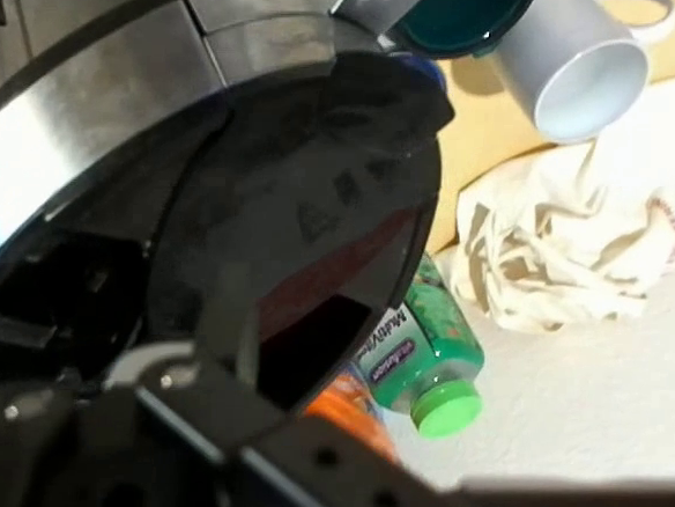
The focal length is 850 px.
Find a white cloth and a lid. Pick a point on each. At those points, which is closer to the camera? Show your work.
White cloth: pixel (587, 217), depth ≈ 83.2 cm
Lid: pixel (449, 405), depth ≈ 69.2 cm
Compare the depths: 69.2 < 83.2
Closer to the camera: lid
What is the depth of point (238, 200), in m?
0.249
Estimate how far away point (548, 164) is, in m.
0.804
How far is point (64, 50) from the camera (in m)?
0.266
